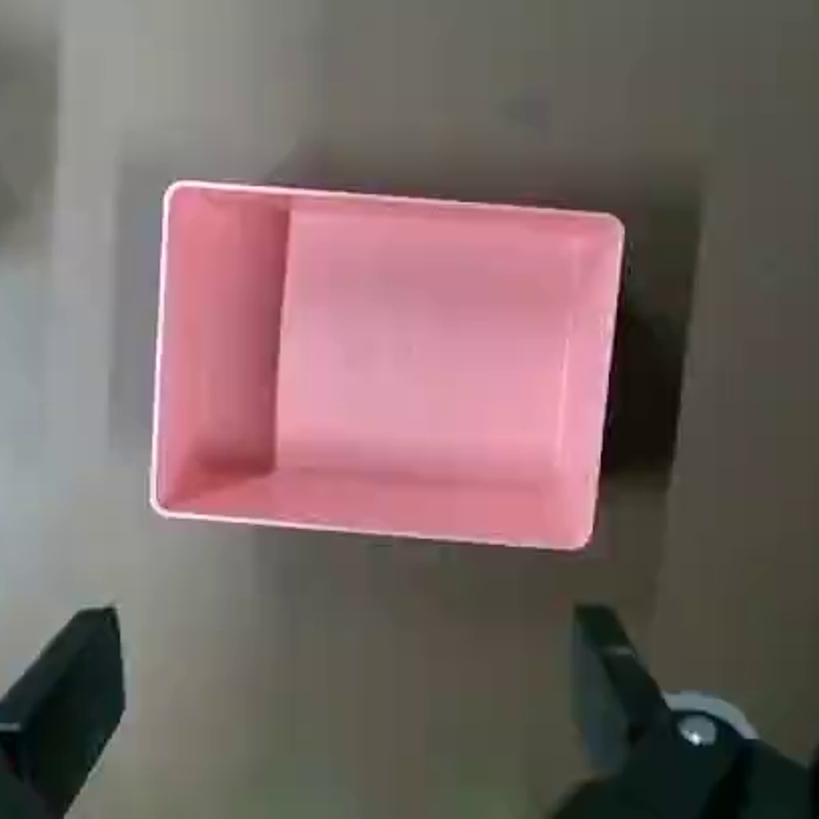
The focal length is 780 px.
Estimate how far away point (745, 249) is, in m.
0.631
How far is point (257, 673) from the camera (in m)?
0.677
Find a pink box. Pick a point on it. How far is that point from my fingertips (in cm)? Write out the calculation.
Where the fingertips would meet: pixel (352, 613), depth ≈ 15.6 cm
Pink box: pixel (413, 361), depth ≈ 64.0 cm
Ahead = object depth - fingertip depth = 64.0 - 15.6 = 48.4 cm
Right of the fingertips ≈ 2.4 cm
Down from the fingertips ≈ -3.9 cm
Straight-line distance = √(ahead² + right² + down²) = √(48.4² + 2.4² + (-3.9)²) = 48.6 cm
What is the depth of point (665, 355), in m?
0.640
